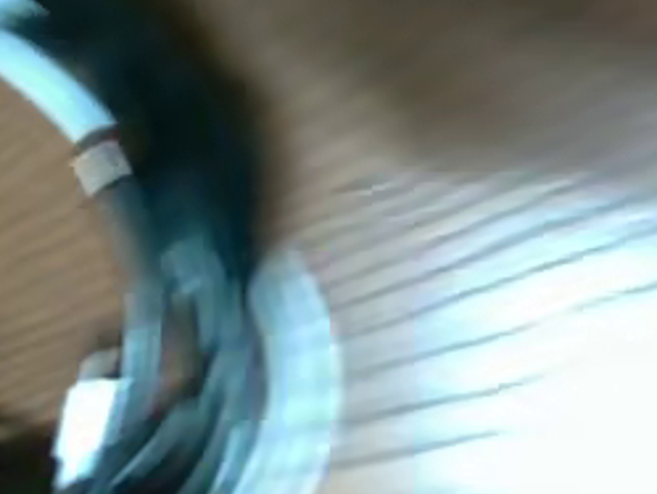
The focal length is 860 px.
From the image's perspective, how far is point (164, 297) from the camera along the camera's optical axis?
0.516 ft

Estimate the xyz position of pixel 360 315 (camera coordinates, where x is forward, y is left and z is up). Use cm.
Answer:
(15.9, -0.5, -1.3)

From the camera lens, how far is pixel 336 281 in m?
0.16

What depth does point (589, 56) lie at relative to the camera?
134mm

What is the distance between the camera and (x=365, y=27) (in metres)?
0.14

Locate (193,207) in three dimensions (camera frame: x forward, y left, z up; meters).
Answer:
(0.155, 0.025, 0.007)

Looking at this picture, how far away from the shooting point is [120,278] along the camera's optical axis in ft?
0.57

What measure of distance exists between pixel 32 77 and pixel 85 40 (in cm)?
1.3

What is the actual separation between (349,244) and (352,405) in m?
0.03

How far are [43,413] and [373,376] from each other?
3.24 inches

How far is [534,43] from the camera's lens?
136mm

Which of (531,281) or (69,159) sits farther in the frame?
(69,159)

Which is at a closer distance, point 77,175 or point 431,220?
point 431,220

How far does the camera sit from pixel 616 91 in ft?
0.44

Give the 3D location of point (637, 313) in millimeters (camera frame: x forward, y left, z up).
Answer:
(142, -49, -11)

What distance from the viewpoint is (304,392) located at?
16.5cm

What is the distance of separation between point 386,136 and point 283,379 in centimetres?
5.1

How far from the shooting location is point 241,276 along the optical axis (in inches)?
6.24

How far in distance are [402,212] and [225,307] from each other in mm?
37

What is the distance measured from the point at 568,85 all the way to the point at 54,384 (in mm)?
125
